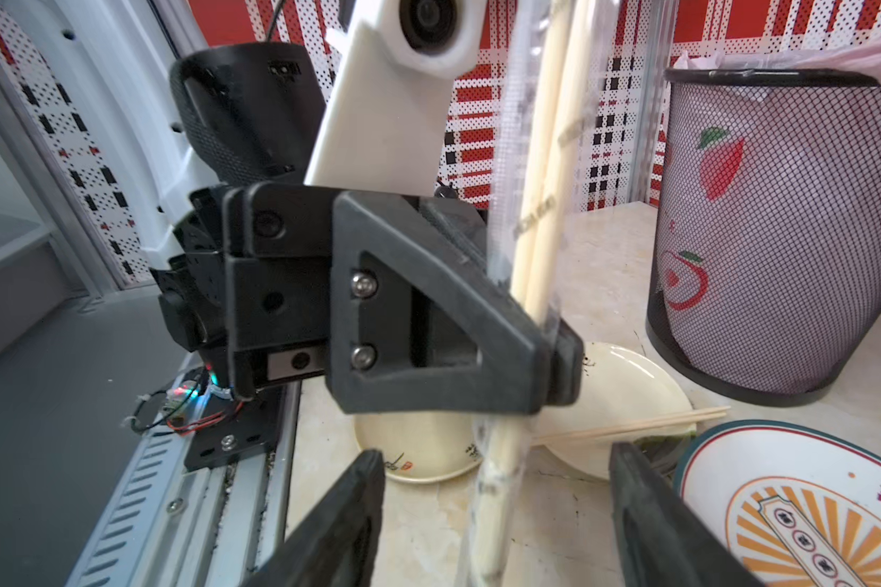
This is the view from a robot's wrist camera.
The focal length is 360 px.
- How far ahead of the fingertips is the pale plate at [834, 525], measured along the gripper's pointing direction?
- 90 mm.
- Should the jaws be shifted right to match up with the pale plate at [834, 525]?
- Yes.
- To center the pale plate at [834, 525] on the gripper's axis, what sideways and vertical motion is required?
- 240 mm right; 173 mm down.
